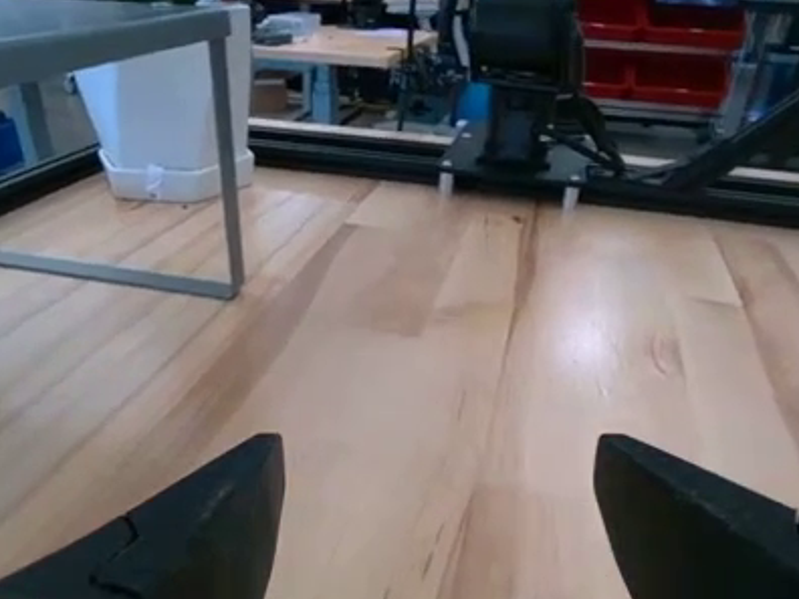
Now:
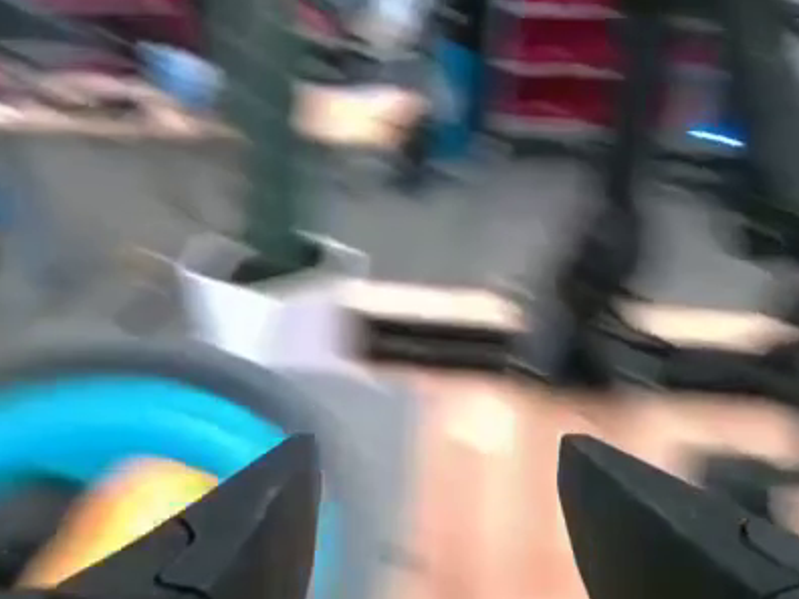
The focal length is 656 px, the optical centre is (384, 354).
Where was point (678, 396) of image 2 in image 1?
[617, 209]
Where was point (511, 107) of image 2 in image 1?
hidden
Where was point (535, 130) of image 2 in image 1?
hidden
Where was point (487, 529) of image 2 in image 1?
[338, 280]
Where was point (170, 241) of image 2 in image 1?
hidden
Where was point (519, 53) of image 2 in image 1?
hidden
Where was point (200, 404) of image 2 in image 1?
out of view
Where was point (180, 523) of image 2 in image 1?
on the gripper
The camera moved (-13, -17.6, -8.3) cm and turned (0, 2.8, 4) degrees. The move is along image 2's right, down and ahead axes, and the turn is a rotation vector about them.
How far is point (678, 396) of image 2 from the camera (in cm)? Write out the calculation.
In image 1: (617, 209)
Lens distortion: small
With the camera's turn undone = (617, 209) rotated by (0, -2.8, -4) degrees = (571, 197)
Parallax in y = 197 − 396 = -199 px
Pixels from centre = 197 − 354 = -157 px
Depth = (focal length × move down − pixels from centre × move ahead) / parallax = (656 × (-17.6) − (-157) × (-8.3)) / (-199) = (-11545.6 − 1303.1) / (-199) = -12848.7 / (-199) = 64.6 cm
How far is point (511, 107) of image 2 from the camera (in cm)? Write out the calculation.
In image 1: hidden, so can't triangulate
Depth ≈ 392.8 cm
